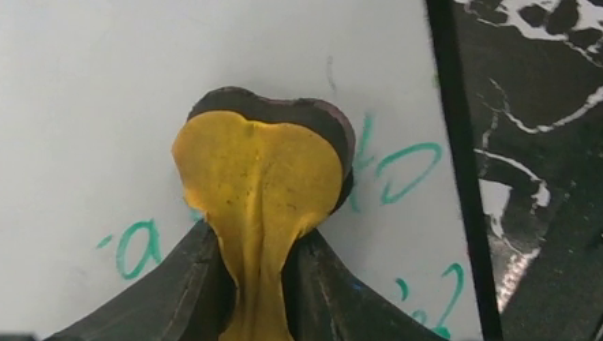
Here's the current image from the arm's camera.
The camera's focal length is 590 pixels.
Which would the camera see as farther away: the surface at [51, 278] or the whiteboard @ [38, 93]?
surface at [51, 278]

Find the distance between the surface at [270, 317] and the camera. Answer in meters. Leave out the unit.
0.128

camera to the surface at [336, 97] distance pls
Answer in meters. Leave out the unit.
0.142

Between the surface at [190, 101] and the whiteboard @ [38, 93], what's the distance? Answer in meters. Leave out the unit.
0.034

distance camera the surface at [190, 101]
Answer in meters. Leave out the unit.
0.137

